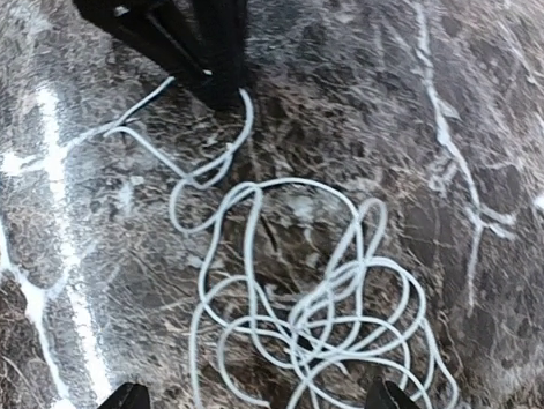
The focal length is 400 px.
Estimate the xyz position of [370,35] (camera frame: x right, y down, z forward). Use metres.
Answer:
(0.054, -0.092, 0.198)

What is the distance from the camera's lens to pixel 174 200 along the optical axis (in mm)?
173

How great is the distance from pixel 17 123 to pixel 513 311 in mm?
275

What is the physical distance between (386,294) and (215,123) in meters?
0.111

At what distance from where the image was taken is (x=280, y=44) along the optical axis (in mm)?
193

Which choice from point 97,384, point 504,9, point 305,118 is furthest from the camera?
point 504,9

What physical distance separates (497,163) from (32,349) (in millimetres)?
251

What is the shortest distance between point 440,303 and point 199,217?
11.8 cm

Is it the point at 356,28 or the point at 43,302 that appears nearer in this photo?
the point at 43,302

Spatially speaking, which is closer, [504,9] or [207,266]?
[207,266]

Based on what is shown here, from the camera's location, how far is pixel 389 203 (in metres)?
0.179

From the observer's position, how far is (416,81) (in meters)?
0.194

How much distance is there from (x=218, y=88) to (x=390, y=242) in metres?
0.102

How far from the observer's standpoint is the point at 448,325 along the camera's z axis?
0.169m

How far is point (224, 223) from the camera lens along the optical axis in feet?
0.565

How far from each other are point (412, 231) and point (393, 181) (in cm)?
2.5

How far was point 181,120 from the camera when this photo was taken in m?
0.181

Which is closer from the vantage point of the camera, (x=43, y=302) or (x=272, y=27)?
(x=43, y=302)

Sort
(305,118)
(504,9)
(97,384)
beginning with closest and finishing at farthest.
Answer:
(97,384), (305,118), (504,9)

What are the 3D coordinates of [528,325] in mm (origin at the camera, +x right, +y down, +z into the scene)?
(135, 63, 171)

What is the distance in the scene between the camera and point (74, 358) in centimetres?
15.5

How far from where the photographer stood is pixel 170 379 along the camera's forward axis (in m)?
0.157

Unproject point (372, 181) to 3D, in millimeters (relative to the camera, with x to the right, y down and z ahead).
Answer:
(47, -10, 181)
